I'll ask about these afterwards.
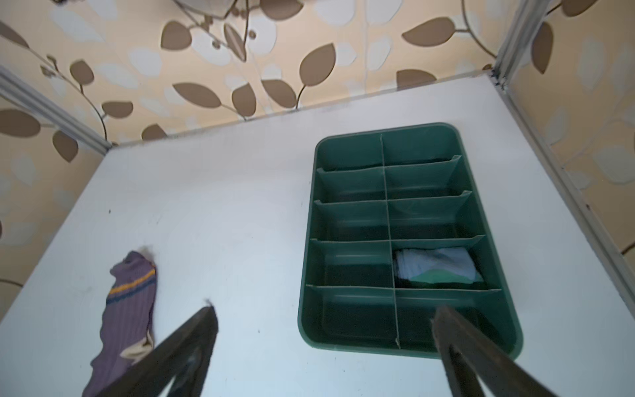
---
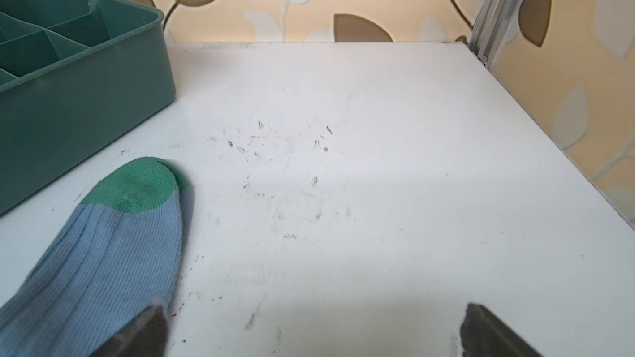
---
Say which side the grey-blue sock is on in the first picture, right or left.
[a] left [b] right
[b] right
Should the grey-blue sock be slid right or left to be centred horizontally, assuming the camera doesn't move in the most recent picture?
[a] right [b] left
[a] right
